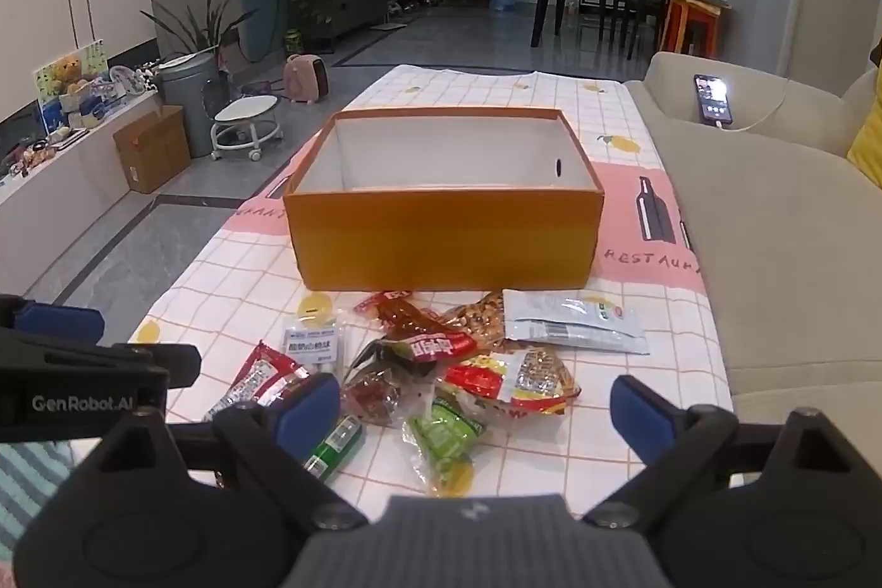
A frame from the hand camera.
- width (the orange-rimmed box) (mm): 285
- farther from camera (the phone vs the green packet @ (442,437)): phone
